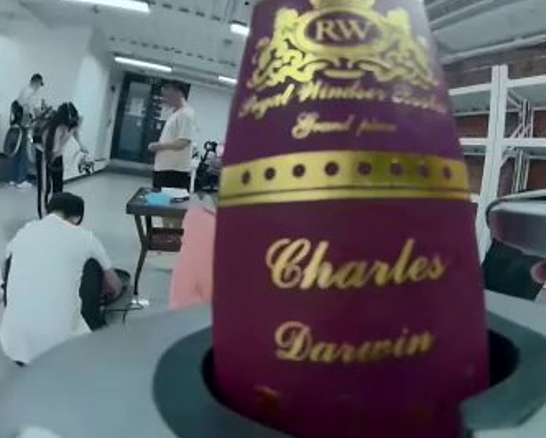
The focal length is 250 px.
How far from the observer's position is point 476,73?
170.2cm

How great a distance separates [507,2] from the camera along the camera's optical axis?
2.777 ft

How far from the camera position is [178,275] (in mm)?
808

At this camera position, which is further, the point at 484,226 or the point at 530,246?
the point at 484,226

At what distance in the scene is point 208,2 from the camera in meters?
2.614

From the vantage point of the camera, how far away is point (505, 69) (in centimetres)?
99.0

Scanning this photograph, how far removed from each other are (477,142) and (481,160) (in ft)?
2.440

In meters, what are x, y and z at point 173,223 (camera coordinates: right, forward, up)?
(-1.026, 2.687, -0.061)

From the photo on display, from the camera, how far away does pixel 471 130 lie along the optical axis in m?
1.860

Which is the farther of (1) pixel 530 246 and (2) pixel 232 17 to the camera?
(2) pixel 232 17

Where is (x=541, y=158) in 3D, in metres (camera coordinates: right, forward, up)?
(2.111, 1.189, 0.380)

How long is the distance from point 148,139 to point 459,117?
6532 millimetres

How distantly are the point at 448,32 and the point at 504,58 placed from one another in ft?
2.156

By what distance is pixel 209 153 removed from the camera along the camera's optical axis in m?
5.581

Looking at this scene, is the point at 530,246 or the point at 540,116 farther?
the point at 540,116

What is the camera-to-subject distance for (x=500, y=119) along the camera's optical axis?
110.0cm

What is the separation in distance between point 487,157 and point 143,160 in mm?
6903

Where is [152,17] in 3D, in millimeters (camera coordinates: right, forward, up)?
(-2086, 3088, 2846)

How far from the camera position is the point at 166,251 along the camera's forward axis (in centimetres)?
196.8

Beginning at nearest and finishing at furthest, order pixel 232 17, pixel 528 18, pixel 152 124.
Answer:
1. pixel 528 18
2. pixel 232 17
3. pixel 152 124

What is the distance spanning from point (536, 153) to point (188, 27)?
15.678ft

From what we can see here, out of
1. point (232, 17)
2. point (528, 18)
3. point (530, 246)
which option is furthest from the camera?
point (232, 17)

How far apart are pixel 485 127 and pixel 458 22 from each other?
1.088 metres
